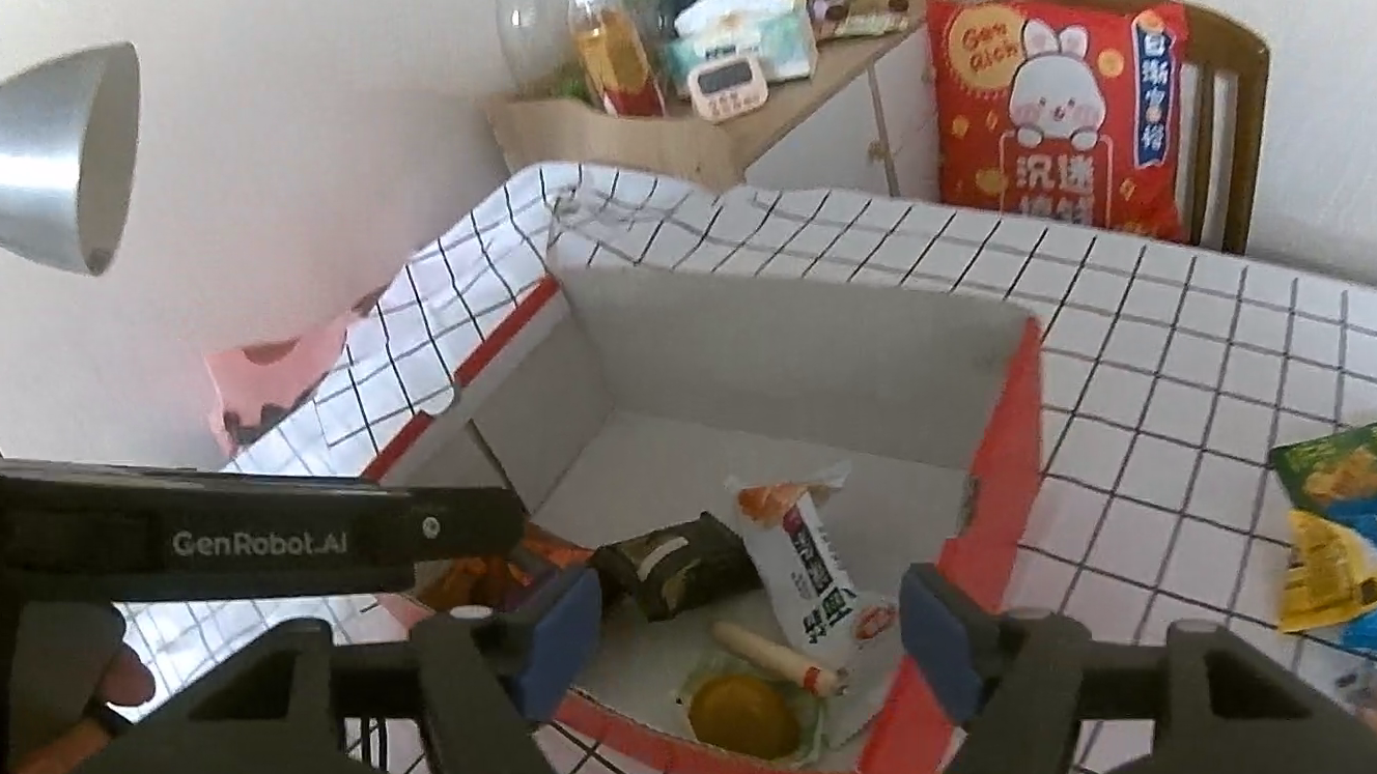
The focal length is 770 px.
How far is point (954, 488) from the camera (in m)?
0.38
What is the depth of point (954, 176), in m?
1.02
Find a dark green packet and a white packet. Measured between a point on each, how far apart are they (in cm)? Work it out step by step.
Dark green packet: pixel (681, 565), depth ≈ 33.8 cm
White packet: pixel (816, 565), depth ≈ 30.9 cm
Gap in the image plane ≈ 5.8 cm
Depth gap = 33.8 − 30.9 = 2.9 cm
Total distance = √(gap in the image plane² + depth gap²) = √(5.8² + 2.9²) = 6.5 cm
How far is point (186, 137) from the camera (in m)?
0.55
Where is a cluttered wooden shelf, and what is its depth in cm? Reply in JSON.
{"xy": [675, 146], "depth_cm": 69.9}
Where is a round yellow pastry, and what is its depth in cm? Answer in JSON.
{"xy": [743, 715], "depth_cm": 29.2}
